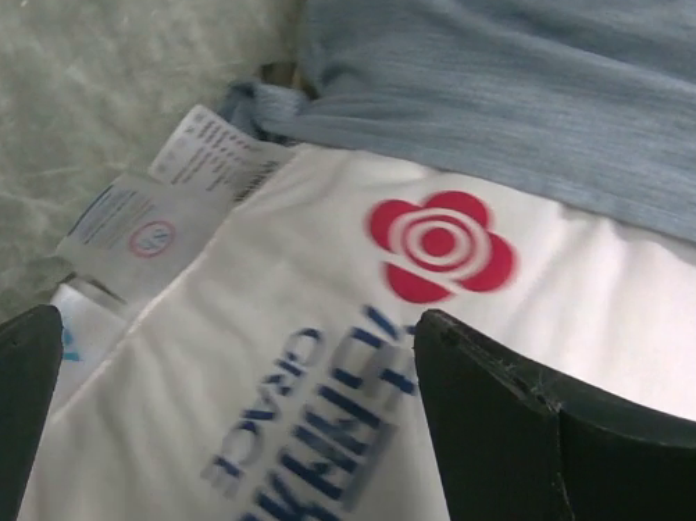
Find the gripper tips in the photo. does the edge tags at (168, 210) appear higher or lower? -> higher
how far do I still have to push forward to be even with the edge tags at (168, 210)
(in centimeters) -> approximately 8.7 cm
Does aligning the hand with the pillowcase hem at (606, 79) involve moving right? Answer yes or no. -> yes
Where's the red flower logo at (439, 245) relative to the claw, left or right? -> right
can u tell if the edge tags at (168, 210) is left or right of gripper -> left
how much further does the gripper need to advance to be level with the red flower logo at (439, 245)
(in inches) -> approximately 1.3 in
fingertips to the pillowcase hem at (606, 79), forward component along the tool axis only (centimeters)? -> approximately 8.0 cm
